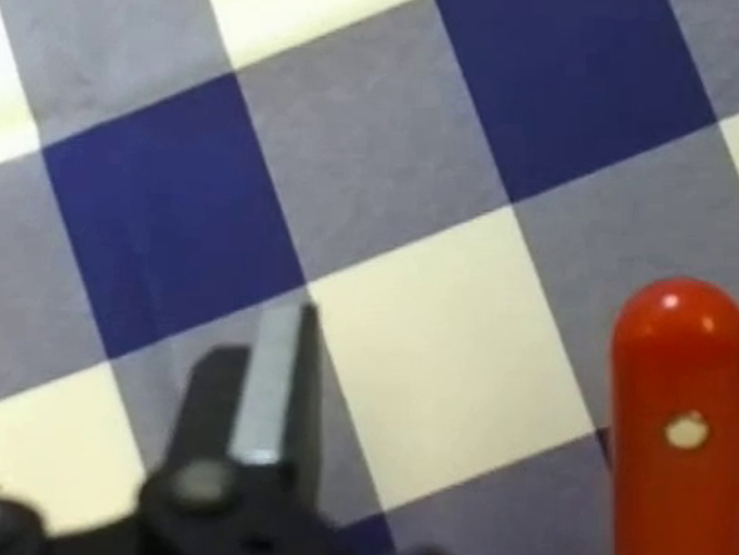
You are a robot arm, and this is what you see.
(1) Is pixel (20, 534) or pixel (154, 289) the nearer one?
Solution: pixel (20, 534)
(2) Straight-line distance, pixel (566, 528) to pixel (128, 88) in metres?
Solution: 0.118 m
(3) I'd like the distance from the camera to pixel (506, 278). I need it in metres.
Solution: 0.248 m
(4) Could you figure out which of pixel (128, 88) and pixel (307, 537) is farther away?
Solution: pixel (128, 88)
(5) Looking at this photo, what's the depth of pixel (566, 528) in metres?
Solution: 0.244 m
